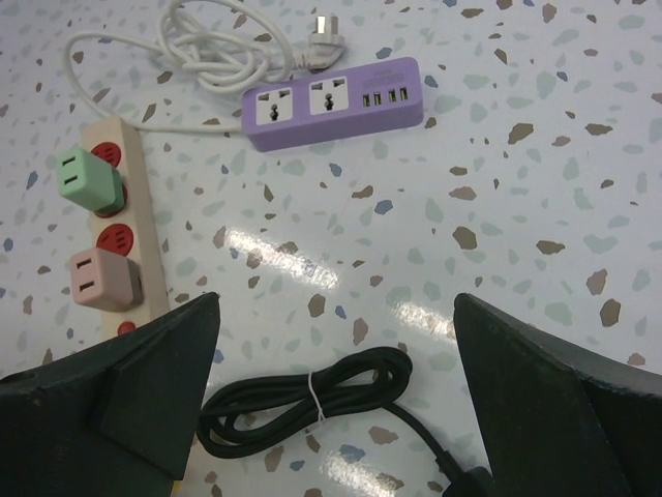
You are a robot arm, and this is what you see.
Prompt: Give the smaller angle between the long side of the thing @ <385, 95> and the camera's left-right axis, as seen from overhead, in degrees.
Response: 4 deg

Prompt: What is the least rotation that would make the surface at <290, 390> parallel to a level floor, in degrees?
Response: 14 deg

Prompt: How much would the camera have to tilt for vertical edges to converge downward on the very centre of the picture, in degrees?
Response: 21 deg

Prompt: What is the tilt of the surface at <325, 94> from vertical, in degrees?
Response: 88 deg

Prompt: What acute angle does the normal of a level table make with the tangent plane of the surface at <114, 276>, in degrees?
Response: 14 deg

